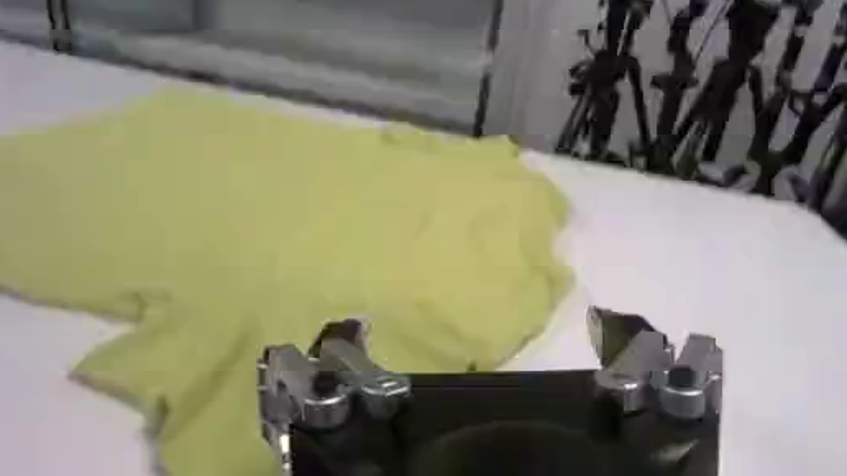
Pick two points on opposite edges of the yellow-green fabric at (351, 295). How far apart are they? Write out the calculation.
Real span ≈ 28.4 cm
Opposite edges: (20, 295), (558, 295)
Span in pixels = 558 − 20 = 538 px
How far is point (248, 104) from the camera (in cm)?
55.7
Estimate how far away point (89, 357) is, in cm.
23.6
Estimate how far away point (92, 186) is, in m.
0.370
